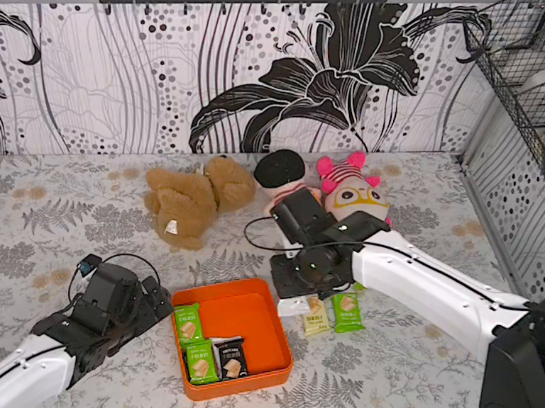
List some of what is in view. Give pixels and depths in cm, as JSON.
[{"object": "brown teddy bear plush", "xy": [185, 207], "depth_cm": 101.2}]
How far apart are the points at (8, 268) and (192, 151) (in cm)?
50.0
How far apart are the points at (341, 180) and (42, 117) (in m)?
0.681
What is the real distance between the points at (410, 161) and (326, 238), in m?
0.713
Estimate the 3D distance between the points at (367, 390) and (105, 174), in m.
0.714
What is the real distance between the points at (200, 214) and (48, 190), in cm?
38.1
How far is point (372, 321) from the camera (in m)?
0.968
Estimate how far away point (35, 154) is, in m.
1.257
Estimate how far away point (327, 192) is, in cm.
110.9
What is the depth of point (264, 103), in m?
1.170
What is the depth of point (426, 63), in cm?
108.7
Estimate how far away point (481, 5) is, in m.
0.970
